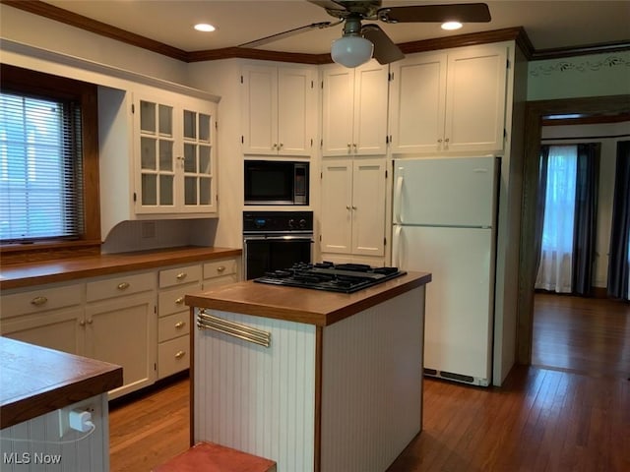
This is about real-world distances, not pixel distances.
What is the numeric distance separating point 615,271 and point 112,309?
6169 mm

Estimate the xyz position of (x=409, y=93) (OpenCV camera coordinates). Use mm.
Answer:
(715, -1071, 3723)

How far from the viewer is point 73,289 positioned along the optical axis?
108 inches

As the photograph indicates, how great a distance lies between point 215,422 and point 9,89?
7.79 ft

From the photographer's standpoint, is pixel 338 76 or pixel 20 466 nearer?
pixel 20 466

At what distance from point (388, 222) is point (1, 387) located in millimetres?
3104

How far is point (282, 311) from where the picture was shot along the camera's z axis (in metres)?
1.89

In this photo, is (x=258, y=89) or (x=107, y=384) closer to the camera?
(x=107, y=384)

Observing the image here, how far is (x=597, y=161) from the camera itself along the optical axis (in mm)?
6613

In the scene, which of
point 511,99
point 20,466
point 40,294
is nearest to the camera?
point 20,466

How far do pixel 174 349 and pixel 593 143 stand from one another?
6.05 m

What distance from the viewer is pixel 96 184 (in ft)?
11.5

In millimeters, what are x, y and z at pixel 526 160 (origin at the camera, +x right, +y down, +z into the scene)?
(1659, -592, 3885)

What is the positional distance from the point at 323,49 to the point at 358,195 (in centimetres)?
118

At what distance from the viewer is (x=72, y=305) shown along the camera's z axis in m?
2.76

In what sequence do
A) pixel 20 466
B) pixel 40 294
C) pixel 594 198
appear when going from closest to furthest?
pixel 20 466, pixel 40 294, pixel 594 198

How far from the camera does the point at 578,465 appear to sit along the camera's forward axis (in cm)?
249

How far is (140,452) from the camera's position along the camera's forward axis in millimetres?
2578

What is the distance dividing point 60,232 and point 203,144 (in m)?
1.25

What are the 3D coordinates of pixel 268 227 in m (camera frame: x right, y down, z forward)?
(-0.38, -0.07, 4.02)

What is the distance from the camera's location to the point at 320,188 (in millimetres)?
4129

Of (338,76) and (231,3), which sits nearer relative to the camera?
(231,3)

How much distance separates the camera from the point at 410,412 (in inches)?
107
